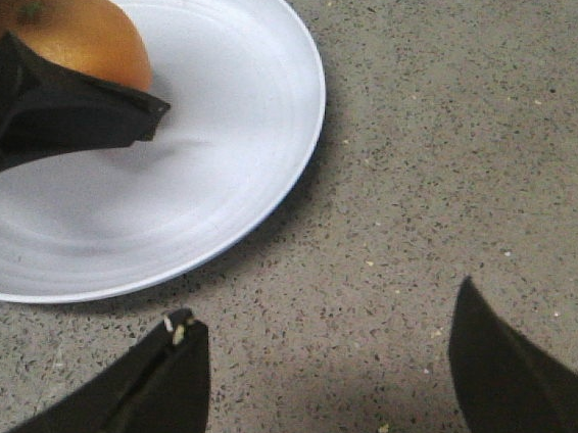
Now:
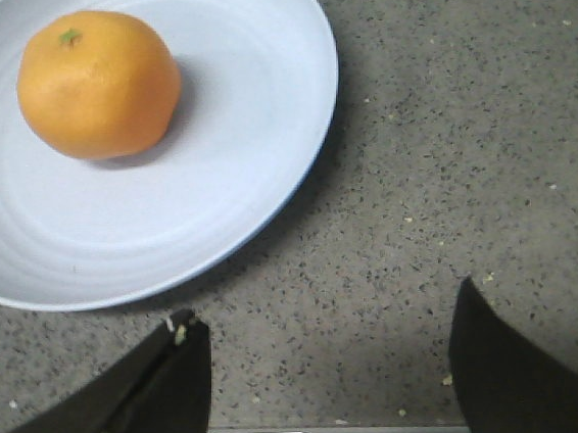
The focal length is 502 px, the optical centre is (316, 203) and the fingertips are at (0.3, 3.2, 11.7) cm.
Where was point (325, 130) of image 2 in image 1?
[305, 161]
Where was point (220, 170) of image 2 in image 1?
[190, 182]
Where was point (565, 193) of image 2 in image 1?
[517, 262]
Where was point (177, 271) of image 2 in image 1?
[130, 278]
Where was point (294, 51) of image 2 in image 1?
[283, 81]
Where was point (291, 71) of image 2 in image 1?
[277, 99]
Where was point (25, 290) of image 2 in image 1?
out of view
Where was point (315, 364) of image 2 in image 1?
[254, 394]
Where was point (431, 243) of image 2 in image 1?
[387, 290]
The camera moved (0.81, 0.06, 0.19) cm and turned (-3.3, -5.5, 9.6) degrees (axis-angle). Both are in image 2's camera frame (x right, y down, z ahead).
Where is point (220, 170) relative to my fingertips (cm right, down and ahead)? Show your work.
Same point in image 1: (190, 182)
Lens distortion: small
Without the rotation = (190, 182) rotated by (3.3, 5.5, -9.6) degrees = (236, 171)
Parallax in x = 236 − 220 = 16 px
Pixels from centre = 236 − 316 = -80 px
Depth = (focal length × move right − pixels from centre × move ahead) / parallax = (502 × 0.81 − (-80) × 0.19) / 16 = (406.62 − (-15.2)) / 16 = 421.82 / 16 = 26.4 cm
Right of the camera = (x − centre x) × depth / focal length = (220 − 316) × 26.4 / 502 = -5.0 cm
Down from the camera = (y − centre y) × depth / focal length = (170 − 203) × 26.4 / 502 = -1.7 cm
Offset = (right, down, depth) − fingertips = (-5.0, -1.7, 26.4) − (0.3, 3.2, 11.7) = (-5.3, -4.9, 14.7) cm
Between the fingers? no
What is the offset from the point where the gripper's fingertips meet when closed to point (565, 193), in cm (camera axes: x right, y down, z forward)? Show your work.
Same point in image 1: (517, 262)
Lens distortion: small, but the shift is too small to rely on once the turn is undone
Depth by eye ≈ 23.5 cm
Right of the camera ≈ 11.5 cm
Down from the camera ≈ -0.5 cm
Offset = (right, down, depth) − fingertips = (11.5, -0.5, 23.5) − (0.3, 3.2, 11.7) = (11.2, -3.7, 11.8) cm
Between the fingers? no
